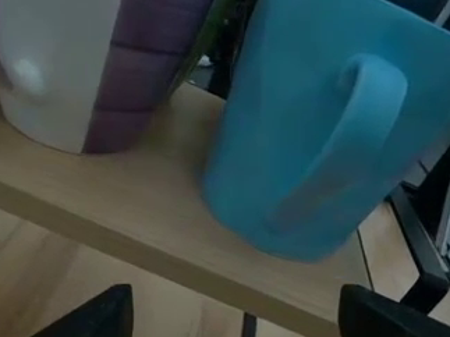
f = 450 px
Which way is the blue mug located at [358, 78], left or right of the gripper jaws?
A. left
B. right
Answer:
B.
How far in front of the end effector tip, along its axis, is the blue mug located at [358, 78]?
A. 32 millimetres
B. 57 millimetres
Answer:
A.
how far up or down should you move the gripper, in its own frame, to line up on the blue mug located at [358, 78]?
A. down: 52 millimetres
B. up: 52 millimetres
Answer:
B.
